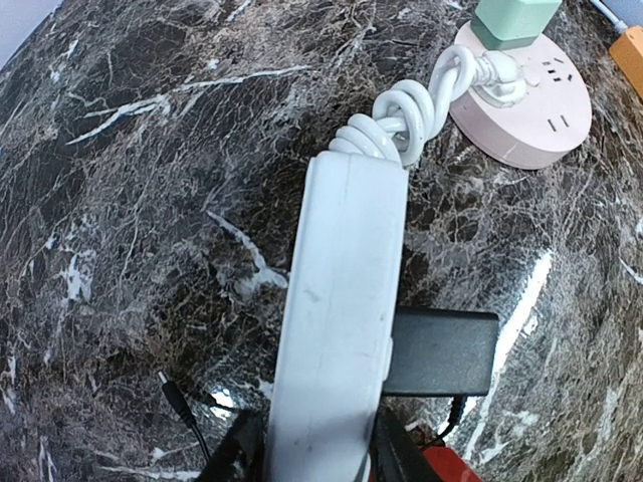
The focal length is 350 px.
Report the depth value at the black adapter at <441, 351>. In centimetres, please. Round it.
~12 cm
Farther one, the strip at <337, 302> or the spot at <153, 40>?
the spot at <153, 40>
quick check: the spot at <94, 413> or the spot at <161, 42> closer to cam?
the spot at <94, 413>
